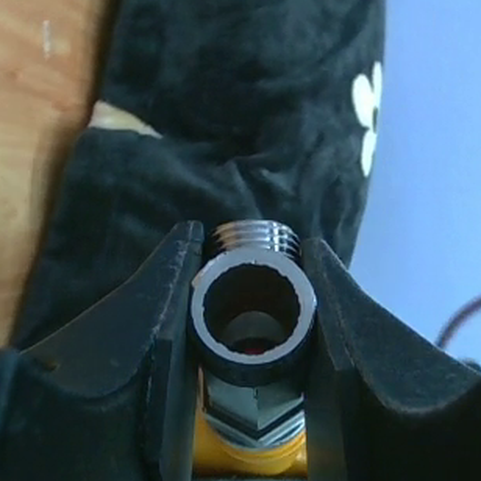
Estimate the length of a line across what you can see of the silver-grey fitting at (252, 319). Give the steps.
Real span ~ 4.7 cm
Opposite edges: (252, 220), (252, 448)
Span in the image = 448 - 220 = 228 px
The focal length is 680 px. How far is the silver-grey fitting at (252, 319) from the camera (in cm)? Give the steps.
Depth = focal length * real span / span in the image = 680 * 4.7 / 228 = 14.0 cm
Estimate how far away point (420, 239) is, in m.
0.825
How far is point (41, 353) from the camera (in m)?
0.081
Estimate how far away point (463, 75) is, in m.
0.833
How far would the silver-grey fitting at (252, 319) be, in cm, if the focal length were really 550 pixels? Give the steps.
Depth = focal length * real span / span in the image = 550 * 4.7 / 228 = 11.3 cm
